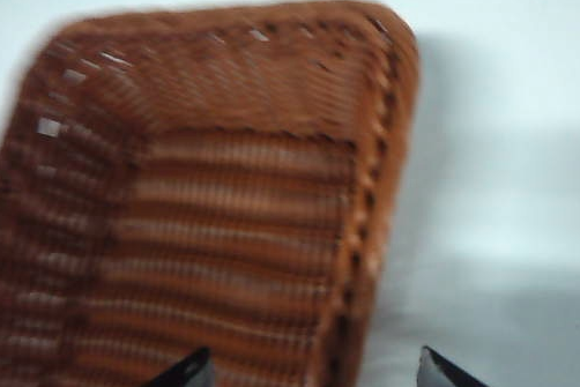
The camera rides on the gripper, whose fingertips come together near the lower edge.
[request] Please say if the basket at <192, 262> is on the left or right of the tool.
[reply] left
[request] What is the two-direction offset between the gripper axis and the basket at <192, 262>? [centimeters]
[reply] left: 6.2 cm, down: 2.2 cm
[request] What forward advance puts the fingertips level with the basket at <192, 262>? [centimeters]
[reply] roughly 13.6 cm
